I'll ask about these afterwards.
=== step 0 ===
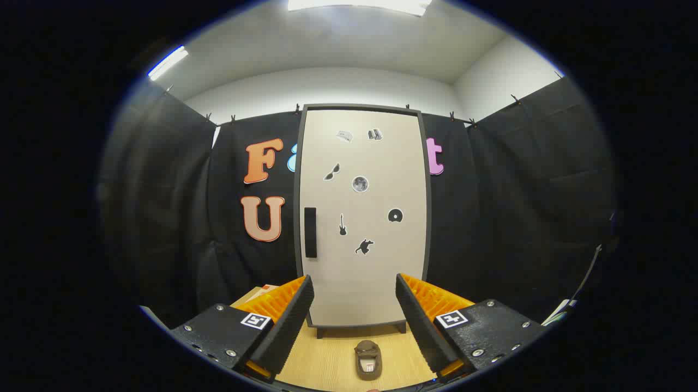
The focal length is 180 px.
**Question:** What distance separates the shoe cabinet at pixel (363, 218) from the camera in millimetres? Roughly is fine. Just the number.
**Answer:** 436

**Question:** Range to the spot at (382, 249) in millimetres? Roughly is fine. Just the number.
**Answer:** 436

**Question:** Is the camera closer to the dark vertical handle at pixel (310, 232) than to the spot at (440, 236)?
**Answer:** yep

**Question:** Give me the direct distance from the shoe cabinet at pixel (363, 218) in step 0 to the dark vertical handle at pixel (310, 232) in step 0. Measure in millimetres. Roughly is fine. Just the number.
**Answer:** 133

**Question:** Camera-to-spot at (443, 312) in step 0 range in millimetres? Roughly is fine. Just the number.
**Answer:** 78

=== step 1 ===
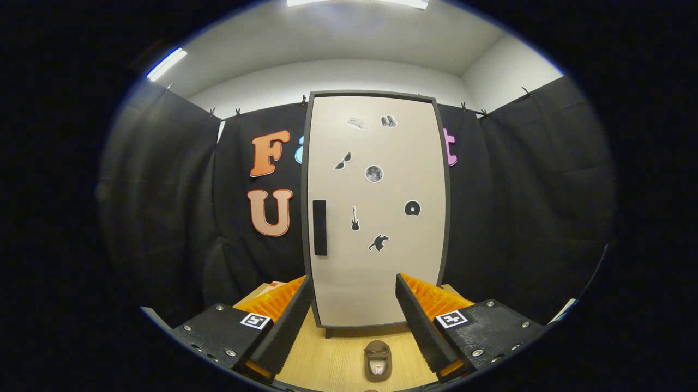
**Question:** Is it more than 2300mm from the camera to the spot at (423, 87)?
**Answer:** nope

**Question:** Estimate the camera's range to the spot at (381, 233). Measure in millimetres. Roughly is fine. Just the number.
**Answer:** 396

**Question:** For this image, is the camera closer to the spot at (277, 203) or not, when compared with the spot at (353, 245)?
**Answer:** nope

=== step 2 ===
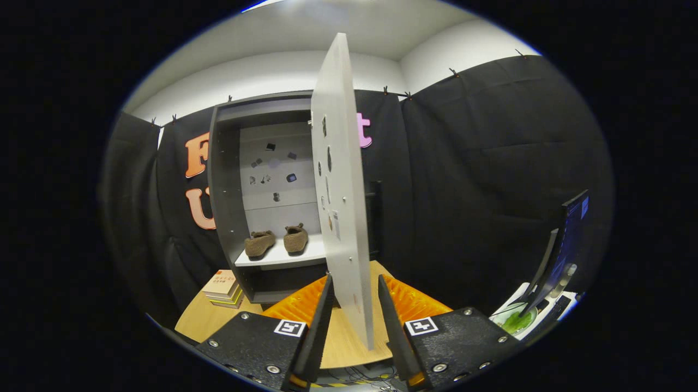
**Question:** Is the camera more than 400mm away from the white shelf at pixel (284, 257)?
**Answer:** yep

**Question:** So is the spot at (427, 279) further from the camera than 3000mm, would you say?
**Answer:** nope

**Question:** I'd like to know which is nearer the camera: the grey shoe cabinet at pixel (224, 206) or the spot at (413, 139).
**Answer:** grey shoe cabinet at pixel (224, 206)

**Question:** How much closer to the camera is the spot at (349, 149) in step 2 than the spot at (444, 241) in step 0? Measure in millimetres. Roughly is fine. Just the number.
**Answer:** 769

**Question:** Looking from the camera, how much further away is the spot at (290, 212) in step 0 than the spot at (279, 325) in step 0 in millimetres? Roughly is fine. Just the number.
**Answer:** 898

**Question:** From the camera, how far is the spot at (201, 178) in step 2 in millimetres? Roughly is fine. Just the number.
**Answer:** 744

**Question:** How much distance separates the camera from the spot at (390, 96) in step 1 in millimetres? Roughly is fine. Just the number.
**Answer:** 400

